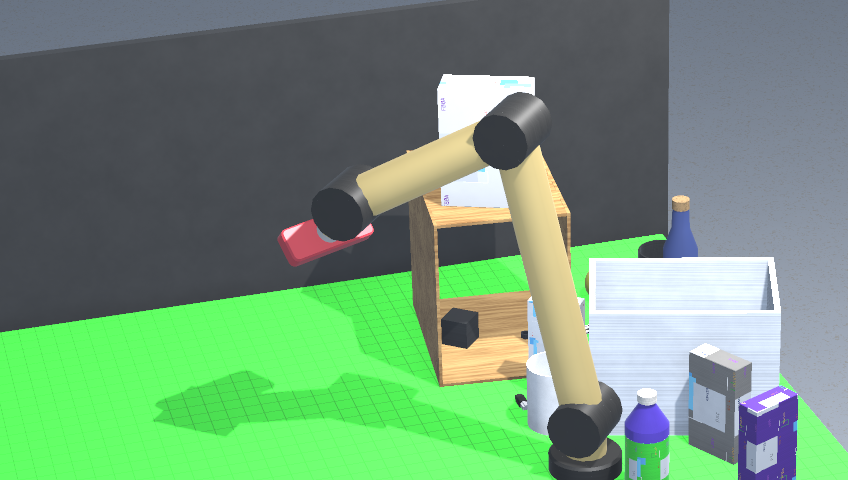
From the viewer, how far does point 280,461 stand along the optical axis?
3980 mm

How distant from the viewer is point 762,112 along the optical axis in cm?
684.3

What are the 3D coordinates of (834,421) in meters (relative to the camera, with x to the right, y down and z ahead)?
(0.870, 0.385, 5.298)

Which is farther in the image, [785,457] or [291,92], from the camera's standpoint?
[291,92]

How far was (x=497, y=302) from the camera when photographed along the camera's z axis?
14.591ft

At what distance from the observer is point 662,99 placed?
457.7 centimetres

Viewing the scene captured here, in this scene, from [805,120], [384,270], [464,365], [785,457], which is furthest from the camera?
[805,120]

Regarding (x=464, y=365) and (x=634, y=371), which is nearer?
(x=634, y=371)

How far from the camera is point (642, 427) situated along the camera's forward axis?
3.782 meters

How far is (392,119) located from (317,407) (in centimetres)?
59.7

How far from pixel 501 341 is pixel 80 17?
12.196 feet

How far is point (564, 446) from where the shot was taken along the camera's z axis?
3863mm

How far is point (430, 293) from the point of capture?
4.187 m

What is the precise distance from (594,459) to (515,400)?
281 mm

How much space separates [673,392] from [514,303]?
0.538 m

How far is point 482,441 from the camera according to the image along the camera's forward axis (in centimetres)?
401.4

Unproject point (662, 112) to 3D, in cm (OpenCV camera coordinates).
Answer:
(43.8, -23.4, 458.8)
